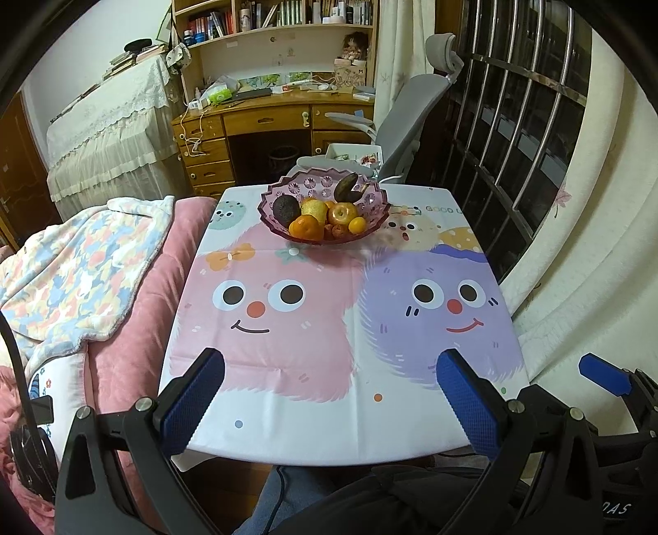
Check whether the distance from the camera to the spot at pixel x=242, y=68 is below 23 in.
No
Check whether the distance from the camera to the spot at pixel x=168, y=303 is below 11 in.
No
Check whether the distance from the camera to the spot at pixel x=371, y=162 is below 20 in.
No
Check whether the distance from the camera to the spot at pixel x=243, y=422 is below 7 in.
No
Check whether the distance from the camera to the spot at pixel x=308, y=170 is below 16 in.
No
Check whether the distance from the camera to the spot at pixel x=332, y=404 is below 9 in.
No
